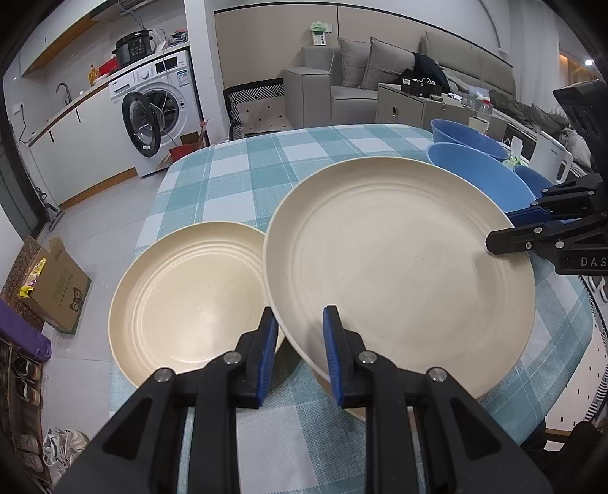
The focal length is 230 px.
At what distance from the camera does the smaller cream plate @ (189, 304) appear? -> 21.1 centimetres
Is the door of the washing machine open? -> Yes, its round door is swung open.
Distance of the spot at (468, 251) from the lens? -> 15.3 centimetres
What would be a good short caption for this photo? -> Robot grippers handling plates at a dining table
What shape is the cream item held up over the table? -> Round and flat, like a disc
